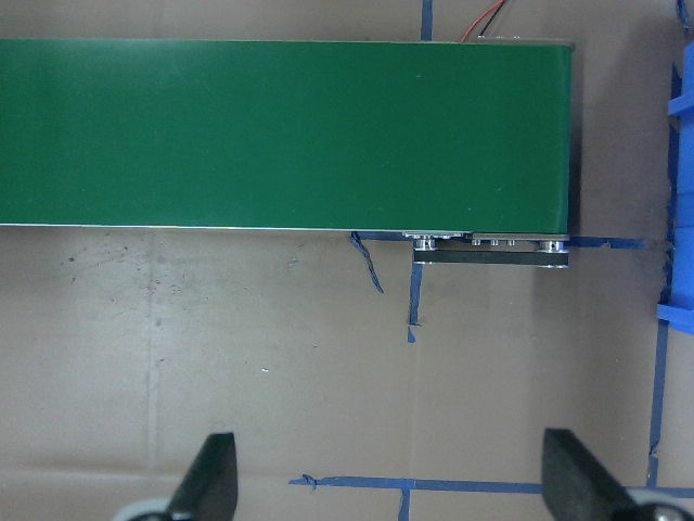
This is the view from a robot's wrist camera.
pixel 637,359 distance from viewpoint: 48.3 cm
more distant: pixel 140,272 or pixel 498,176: pixel 140,272
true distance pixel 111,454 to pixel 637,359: 51.7 cm
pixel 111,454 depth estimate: 49.0 cm
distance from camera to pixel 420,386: 48.5 cm
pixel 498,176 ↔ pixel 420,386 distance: 21.1 cm
